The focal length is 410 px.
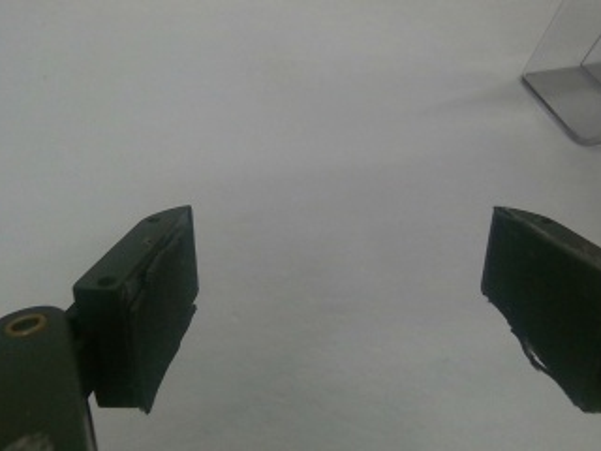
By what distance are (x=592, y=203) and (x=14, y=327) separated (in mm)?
211

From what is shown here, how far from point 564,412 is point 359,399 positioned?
0.214ft

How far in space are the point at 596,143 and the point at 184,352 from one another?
21.5 centimetres

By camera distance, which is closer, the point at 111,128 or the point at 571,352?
the point at 571,352

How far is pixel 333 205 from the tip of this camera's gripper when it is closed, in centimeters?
6.1

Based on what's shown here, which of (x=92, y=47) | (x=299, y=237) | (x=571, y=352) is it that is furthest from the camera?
(x=92, y=47)

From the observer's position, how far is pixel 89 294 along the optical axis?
6.3cm

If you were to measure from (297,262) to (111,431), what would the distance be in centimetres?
8.0

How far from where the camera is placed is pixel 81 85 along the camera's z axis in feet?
0.68

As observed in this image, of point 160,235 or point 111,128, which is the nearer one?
point 160,235

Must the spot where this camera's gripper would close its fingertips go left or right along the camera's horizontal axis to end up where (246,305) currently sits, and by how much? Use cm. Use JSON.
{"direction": "left", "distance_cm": 2.8}

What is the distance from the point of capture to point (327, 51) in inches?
9.36

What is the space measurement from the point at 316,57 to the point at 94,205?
146 mm

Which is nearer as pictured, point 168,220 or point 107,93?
point 168,220

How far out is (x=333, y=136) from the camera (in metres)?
0.20

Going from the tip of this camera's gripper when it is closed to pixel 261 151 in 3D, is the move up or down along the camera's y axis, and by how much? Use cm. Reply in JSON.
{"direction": "up", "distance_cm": 3.6}

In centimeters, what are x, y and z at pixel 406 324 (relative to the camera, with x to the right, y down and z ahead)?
(3.7, 3.5, 14.3)

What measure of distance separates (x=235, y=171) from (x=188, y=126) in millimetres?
38

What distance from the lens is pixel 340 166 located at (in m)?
0.18

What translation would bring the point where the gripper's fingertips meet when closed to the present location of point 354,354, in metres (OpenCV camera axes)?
(0.008, 0.041, 0.024)

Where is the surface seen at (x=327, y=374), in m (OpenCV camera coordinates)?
(0.009, 0.048, 0.132)

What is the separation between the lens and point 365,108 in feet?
0.69

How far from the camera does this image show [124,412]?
12.2cm

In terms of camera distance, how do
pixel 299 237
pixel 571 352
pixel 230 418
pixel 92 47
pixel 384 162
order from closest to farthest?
pixel 571 352
pixel 230 418
pixel 299 237
pixel 384 162
pixel 92 47

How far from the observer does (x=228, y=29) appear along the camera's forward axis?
0.806 feet

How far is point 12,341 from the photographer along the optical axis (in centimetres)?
5.8

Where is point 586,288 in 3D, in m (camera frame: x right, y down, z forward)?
(0.049, 0.011, 0.070)
